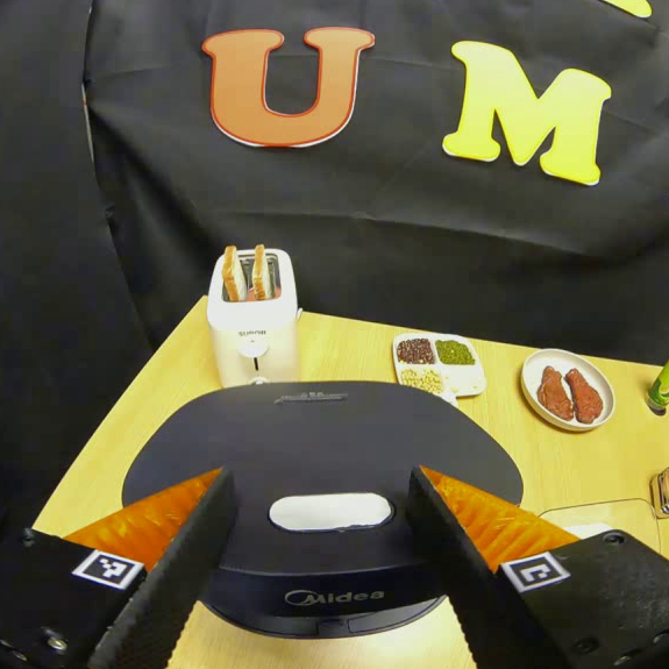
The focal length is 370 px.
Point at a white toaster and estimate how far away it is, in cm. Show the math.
Position in the image: (253, 319)
Edges: (208, 321), (299, 313)
Size in pixels = √((299 − 208)² + (321 − 313)²) = 91 px
True size ≈ 10.7 cm
Depth = focal length × true size ÷ size in pixels = 370 × 10.7 ÷ 91 = 43.5 cm
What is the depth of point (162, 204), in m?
0.66
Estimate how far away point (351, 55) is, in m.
0.47
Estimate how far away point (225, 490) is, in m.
0.13
